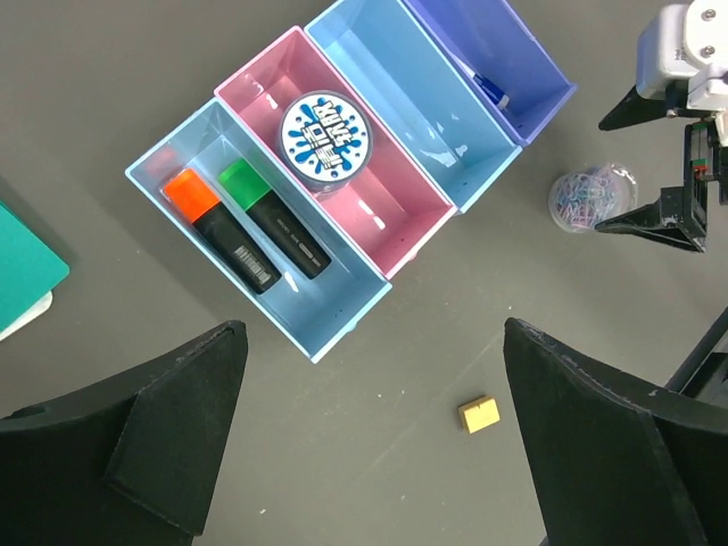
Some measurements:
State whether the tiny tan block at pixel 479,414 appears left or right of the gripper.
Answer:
right
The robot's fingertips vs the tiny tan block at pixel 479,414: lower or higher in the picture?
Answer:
higher
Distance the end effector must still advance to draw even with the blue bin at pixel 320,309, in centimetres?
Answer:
12.9
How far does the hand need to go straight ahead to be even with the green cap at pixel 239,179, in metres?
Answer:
0.183
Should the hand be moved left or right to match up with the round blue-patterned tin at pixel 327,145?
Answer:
left
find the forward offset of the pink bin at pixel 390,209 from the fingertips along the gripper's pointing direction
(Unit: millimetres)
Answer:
205
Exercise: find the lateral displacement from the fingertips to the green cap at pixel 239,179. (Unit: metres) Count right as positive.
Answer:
-0.100
